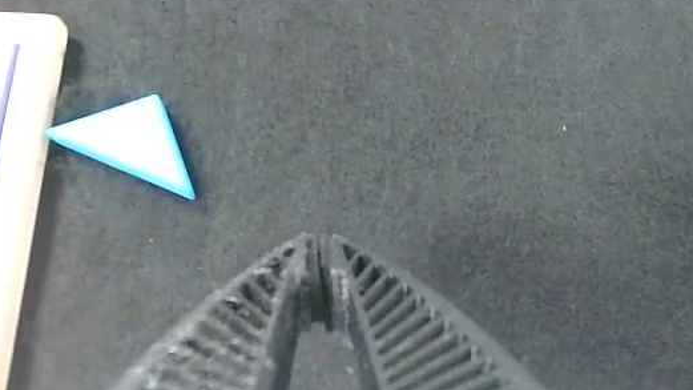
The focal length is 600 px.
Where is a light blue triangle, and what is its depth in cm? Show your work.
Position in the image: (128, 136)
Opposite edges: (118, 169), (149, 95)
Apparent size = √((149 - 118)² + (169 - 95)²) = 80 px
Real size ≈ 2.4 cm
Depth = focal length · real size / apparent size = 600 · 2.4 / 80 = 18.0 cm
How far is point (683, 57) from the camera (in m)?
0.209
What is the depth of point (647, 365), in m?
0.176
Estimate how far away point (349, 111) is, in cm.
19.5
